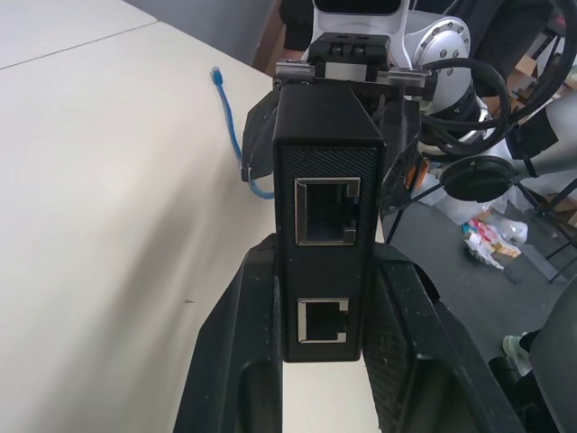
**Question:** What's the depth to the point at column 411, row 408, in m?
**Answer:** 0.062 m

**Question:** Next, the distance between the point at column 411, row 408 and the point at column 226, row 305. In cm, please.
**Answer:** 3.8 cm

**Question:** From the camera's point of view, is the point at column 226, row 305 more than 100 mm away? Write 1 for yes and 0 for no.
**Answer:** 0

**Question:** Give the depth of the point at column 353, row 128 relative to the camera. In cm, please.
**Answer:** 7.3 cm

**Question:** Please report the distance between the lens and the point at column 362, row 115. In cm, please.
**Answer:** 8.0 cm

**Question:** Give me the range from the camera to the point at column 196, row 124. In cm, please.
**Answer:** 37.2 cm

